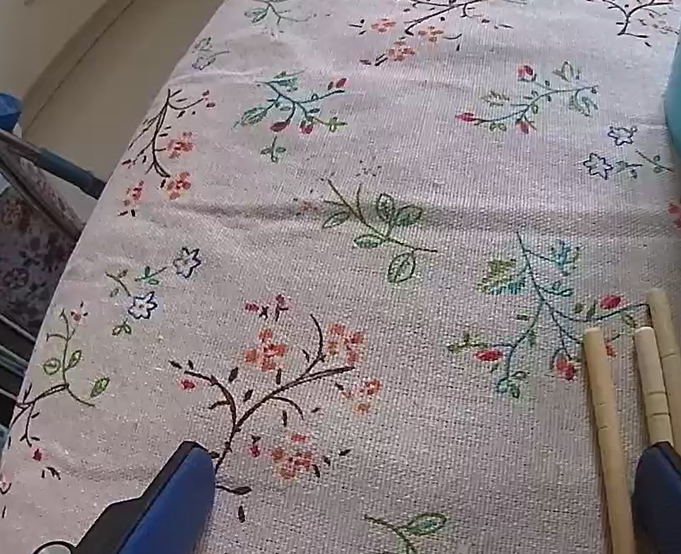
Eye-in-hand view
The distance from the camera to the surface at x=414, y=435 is 4.7 in.
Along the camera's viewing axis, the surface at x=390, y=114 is 6.7 in out.
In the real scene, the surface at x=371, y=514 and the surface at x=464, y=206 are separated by 3.4 in, point to point.
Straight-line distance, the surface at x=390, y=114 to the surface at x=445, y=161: 1.1 in.
